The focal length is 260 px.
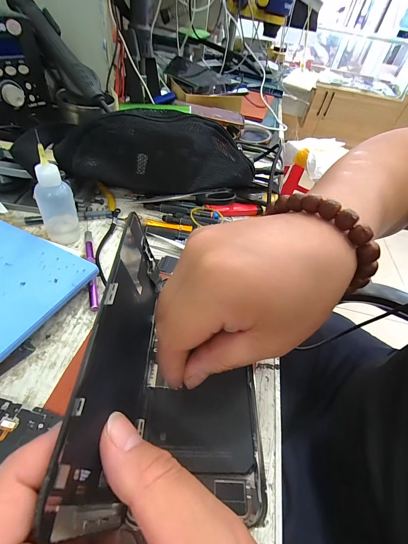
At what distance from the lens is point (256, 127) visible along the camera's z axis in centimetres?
61.2

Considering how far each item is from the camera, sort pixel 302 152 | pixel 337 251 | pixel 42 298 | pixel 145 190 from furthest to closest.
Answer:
pixel 302 152 → pixel 145 190 → pixel 42 298 → pixel 337 251

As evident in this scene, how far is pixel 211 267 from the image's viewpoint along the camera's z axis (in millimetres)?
118

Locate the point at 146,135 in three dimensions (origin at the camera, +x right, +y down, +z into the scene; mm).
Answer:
(-71, -168, 320)

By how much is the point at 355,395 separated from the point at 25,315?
341 millimetres

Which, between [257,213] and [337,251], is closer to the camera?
[337,251]

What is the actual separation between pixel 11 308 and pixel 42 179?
12.6 centimetres

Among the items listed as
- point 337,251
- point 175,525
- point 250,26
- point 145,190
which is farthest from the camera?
point 250,26

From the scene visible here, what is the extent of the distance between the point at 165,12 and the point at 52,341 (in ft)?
3.62

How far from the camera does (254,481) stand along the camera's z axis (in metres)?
0.14

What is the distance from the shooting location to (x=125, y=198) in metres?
0.39

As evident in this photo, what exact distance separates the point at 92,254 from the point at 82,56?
44.5 cm

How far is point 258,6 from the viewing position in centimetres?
96.9

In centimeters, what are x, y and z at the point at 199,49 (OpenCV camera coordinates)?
(-2.0, -97.9, 114.5)

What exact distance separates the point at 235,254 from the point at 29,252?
22.7 centimetres

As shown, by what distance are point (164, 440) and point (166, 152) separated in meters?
0.32

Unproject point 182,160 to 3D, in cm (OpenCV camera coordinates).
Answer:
(-3.0, -15.2, 35.4)

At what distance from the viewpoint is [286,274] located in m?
0.12

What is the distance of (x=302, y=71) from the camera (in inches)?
61.72

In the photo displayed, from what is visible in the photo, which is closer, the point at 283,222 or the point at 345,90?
the point at 283,222

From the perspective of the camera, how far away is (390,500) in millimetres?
216

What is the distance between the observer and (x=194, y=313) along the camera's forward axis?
0.402 feet

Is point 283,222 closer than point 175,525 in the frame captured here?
No
